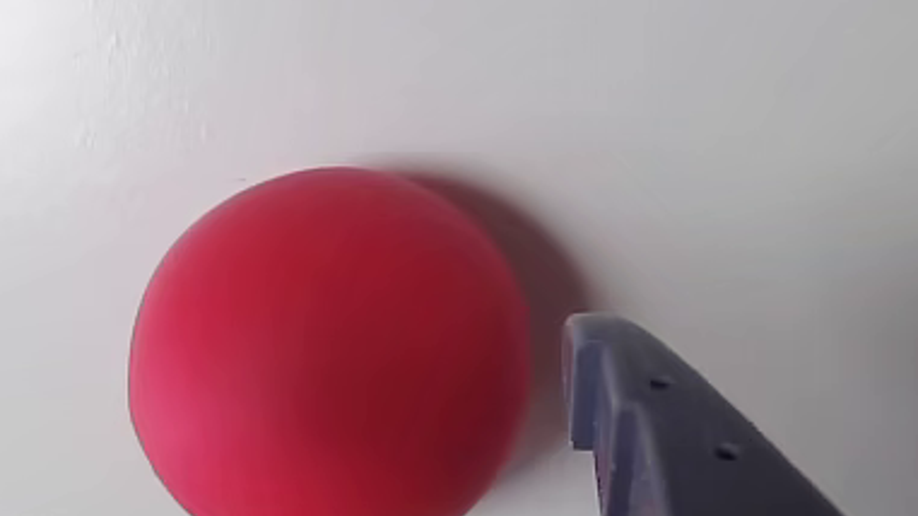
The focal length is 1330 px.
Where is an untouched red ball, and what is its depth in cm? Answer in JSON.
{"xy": [328, 360], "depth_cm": 17.5}
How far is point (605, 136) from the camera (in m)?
0.229
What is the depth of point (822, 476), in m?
0.231
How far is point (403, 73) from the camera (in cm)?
22.7
